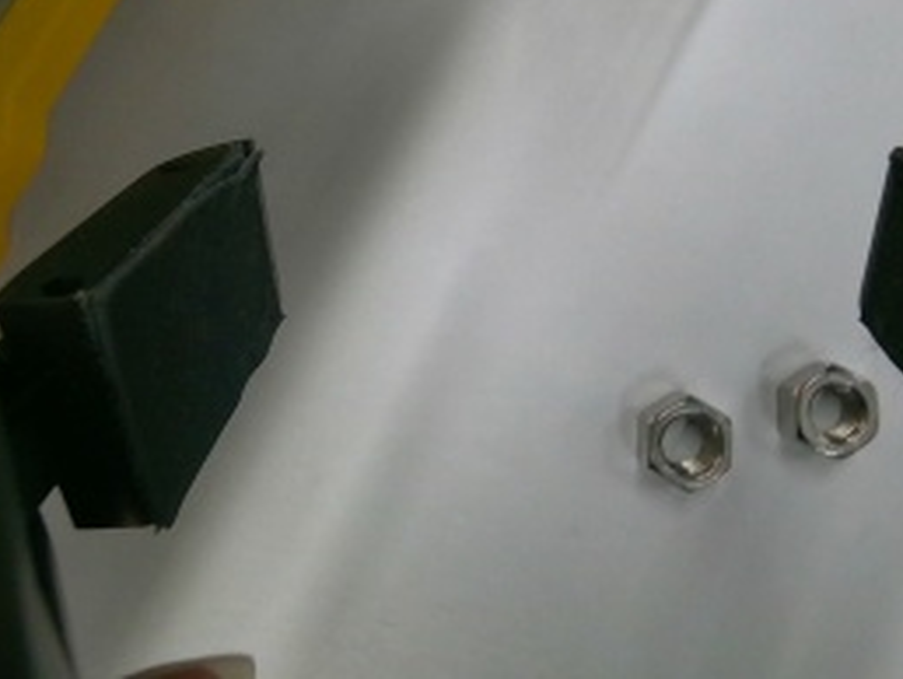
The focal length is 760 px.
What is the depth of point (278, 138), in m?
0.20
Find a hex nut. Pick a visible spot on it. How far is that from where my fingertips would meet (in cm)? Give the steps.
Where the fingertips would meet: at (562, 226), depth: about 10.8 cm
Hex nut: at (680, 414), depth: about 18.4 cm
Forward = object depth - fingertip depth = 18.4 - 10.8 = 7.6 cm
Right of the fingertips: about 3.2 cm
Down from the fingertips: about 4.2 cm
Distance = sqrt(forward^2 + right^2 + down^2) = sqrt(7.6^2 + 3.2^2 + 4.2^2) = 9.3 cm
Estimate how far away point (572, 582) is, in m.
0.19
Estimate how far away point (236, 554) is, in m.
0.19
